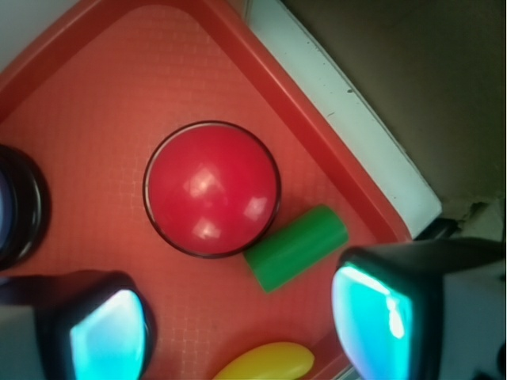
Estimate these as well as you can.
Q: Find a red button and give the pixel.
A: <211, 188>
